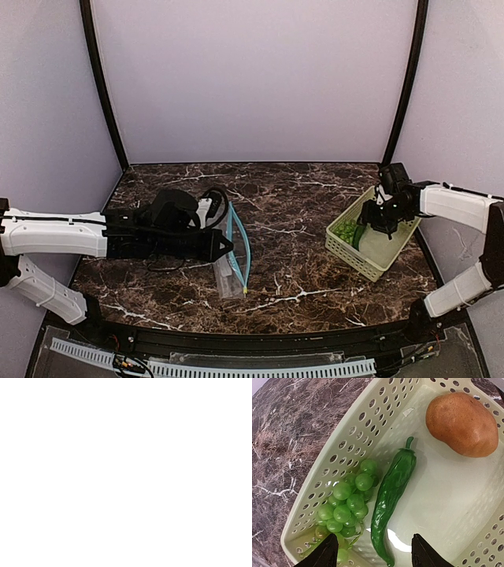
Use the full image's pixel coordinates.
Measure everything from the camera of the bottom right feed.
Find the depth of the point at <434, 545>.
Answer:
The point at <434, 545> sits about 153mm away.
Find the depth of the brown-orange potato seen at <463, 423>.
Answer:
The brown-orange potato seen at <463, 423> sits about 104mm away.
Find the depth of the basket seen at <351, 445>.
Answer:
The basket seen at <351, 445> sits about 125mm away.
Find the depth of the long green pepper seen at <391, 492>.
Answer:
The long green pepper seen at <391, 492> sits about 139mm away.
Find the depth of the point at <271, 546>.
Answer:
The point at <271, 546> sits about 249mm away.
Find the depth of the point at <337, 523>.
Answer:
The point at <337, 523> sits about 138mm away.
